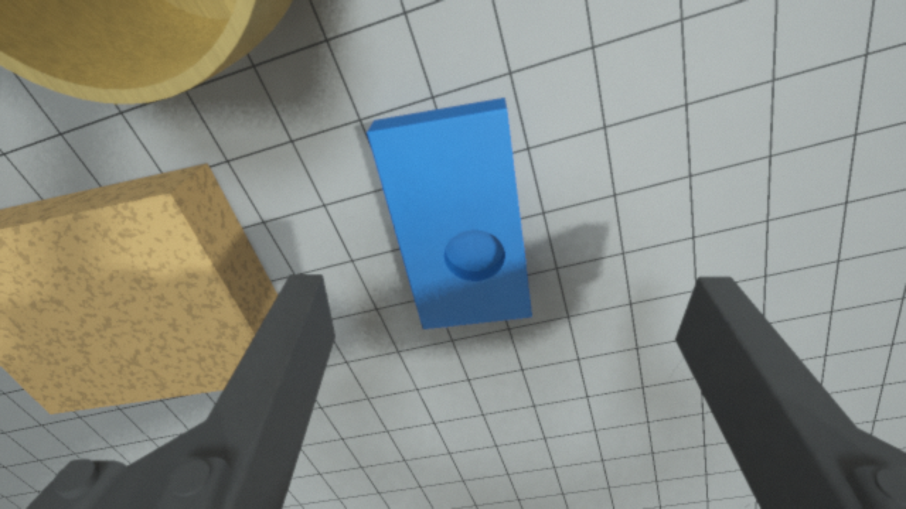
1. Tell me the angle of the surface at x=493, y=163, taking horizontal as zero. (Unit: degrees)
About 0 deg.
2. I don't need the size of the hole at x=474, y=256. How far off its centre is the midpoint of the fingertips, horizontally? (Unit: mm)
About 7mm.
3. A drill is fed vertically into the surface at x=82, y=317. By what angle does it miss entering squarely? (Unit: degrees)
About 0 deg.
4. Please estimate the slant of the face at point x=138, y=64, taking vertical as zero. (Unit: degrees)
About 4 deg.
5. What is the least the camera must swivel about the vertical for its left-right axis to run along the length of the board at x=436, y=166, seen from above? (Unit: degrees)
About 80 deg.
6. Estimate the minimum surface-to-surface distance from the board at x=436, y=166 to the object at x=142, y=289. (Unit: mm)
About 44mm.
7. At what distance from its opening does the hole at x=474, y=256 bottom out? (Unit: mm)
About 5mm.
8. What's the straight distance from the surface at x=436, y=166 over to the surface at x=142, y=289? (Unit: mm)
About 84mm.
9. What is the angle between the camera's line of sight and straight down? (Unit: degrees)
About 33 deg.
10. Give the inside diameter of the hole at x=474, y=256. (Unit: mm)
About 16mm.
